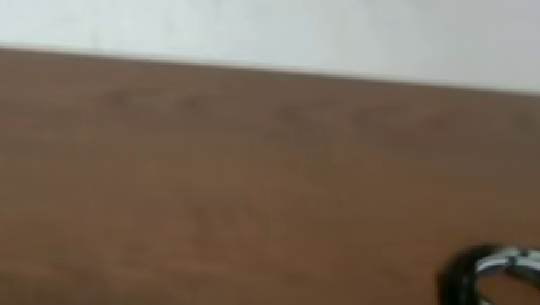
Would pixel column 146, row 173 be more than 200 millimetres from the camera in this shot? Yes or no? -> yes
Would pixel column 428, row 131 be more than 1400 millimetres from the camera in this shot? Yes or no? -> no
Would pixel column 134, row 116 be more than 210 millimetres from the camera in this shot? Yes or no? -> yes
